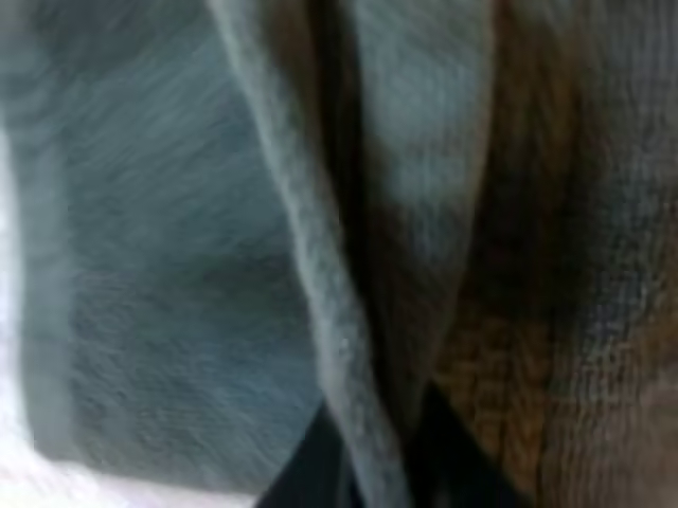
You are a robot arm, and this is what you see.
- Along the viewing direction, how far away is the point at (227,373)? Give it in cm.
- Around 18.1 cm.
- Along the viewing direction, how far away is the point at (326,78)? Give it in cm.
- Around 14.0 cm.
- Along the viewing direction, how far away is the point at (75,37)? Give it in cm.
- Around 16.2 cm.
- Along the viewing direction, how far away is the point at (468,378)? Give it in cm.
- Around 15.5 cm.
